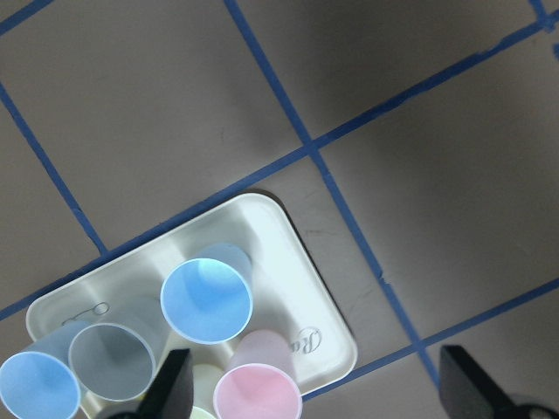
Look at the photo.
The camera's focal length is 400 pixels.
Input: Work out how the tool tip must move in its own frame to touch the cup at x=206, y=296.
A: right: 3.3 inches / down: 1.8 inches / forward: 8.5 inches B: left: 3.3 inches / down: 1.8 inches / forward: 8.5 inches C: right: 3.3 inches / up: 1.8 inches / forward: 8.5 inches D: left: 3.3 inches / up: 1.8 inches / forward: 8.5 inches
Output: B
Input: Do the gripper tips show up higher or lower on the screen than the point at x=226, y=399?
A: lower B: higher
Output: B
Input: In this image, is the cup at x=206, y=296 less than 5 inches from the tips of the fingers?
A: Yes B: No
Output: B
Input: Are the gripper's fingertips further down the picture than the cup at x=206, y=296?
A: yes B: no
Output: A
